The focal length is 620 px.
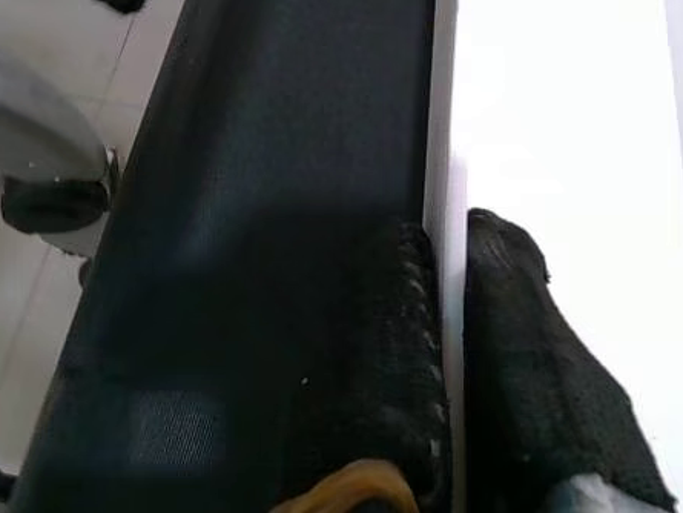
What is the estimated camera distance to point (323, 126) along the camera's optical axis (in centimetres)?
11.9

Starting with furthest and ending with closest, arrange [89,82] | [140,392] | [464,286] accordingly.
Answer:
[89,82]
[140,392]
[464,286]

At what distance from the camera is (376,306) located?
0.07 meters

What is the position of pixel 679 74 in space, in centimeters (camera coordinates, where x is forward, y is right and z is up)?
(15.5, 8.9, 4.8)

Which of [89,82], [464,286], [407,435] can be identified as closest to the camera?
[407,435]

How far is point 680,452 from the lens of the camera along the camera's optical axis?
12.3cm

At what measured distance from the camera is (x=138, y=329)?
0.368 feet

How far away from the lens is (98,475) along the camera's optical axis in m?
0.10

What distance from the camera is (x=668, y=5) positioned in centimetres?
16.3

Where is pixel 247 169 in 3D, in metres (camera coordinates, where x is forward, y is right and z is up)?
(0.118, -0.018, 0.017)

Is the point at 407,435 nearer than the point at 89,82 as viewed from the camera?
Yes

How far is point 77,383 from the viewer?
11.0 cm

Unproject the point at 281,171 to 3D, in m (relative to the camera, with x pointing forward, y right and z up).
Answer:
(0.116, -0.011, 0.016)

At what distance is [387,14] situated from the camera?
0.419 ft

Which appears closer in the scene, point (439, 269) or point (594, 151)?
point (439, 269)

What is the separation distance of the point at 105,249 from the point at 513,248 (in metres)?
0.08

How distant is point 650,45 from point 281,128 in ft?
0.35

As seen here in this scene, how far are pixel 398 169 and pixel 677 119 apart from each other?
86 millimetres

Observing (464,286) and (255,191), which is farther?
(255,191)

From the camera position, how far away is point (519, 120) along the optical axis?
0.445 ft

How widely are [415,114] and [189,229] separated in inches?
1.90

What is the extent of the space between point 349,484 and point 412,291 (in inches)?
0.93
